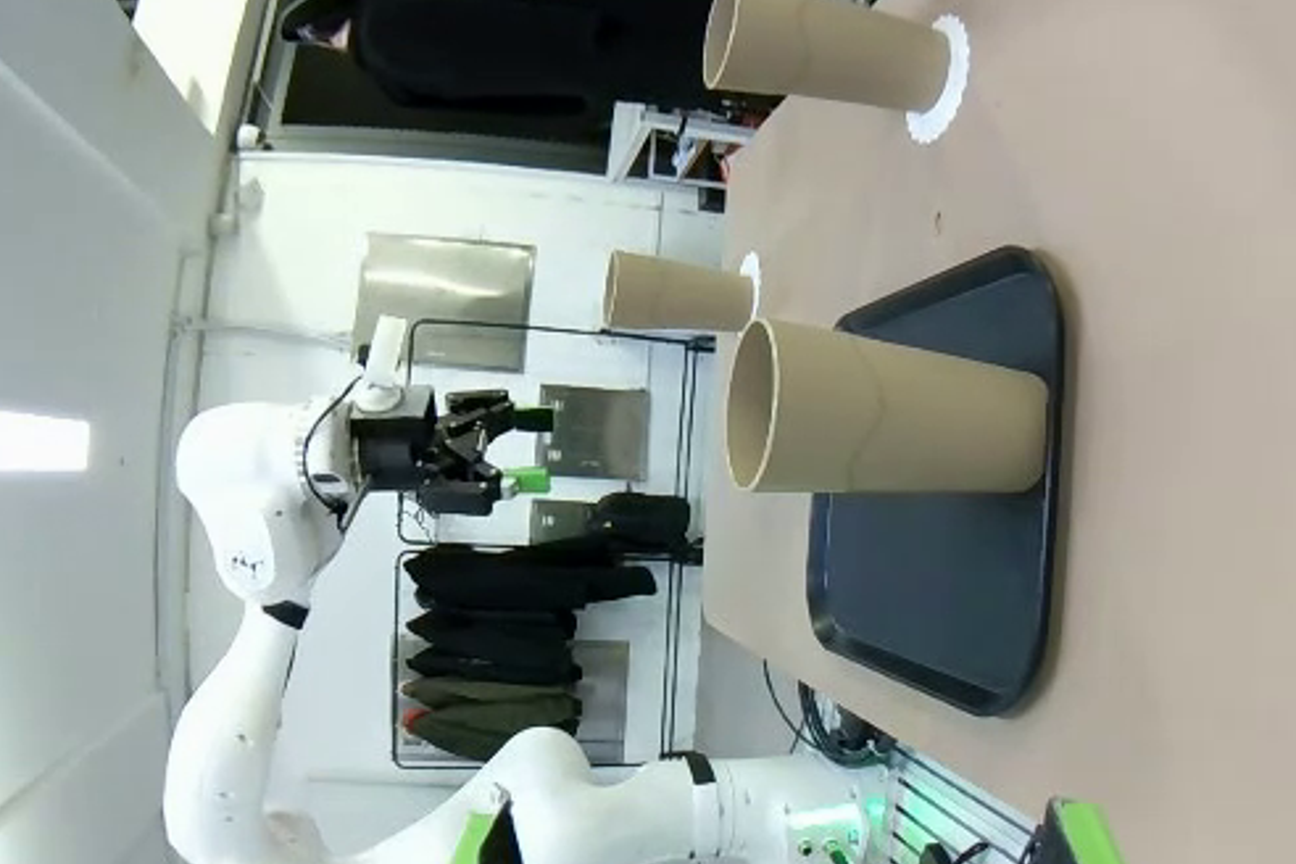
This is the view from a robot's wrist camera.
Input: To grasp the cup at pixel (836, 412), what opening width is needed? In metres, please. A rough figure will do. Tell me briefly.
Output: It's about 0.07 metres across.
